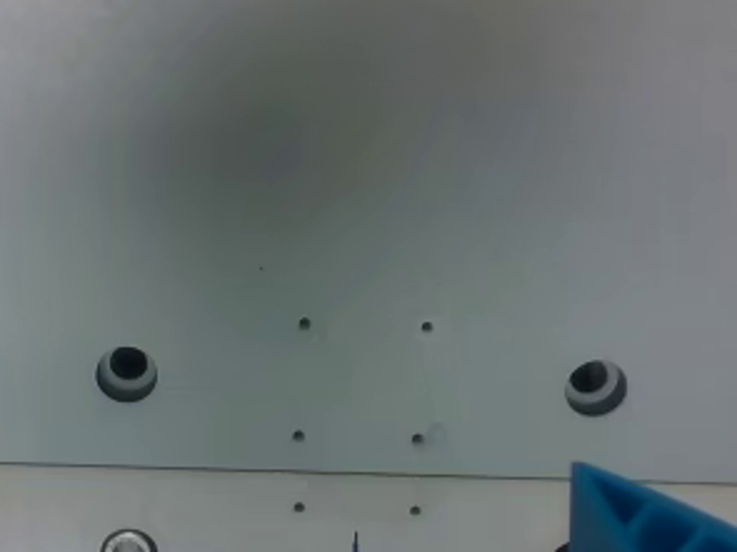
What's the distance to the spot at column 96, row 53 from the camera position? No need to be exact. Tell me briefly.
Depth: 34 cm.
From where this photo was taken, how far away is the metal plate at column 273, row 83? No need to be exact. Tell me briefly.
Maybe 35 cm.
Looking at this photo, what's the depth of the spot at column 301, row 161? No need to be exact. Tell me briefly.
About 35 cm from the camera.
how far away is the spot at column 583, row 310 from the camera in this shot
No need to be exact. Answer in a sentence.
The camera is 37 cm from the spot at column 583, row 310.
